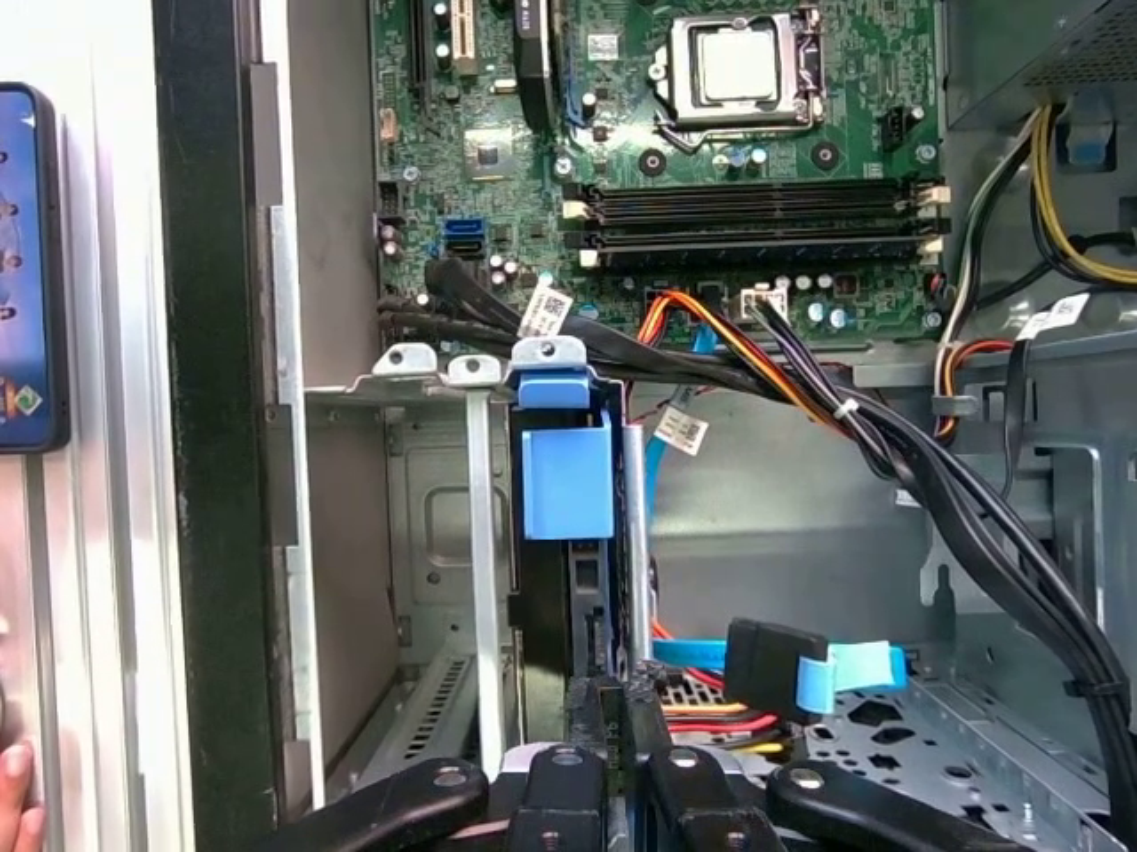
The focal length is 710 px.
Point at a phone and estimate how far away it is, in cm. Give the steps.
Pixel: (27, 268)
Opposite edges: (34, 89), (34, 453)
Size in pixels = 453 − 89 = 364 px
True size ≈ 16.4 cm
Distance from the camera = focal length × true size / size in pixels = 710 × 16.4 / 364 = 32.0 cm
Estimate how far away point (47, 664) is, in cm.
33.3
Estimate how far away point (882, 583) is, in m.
0.325
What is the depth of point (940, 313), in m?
0.303
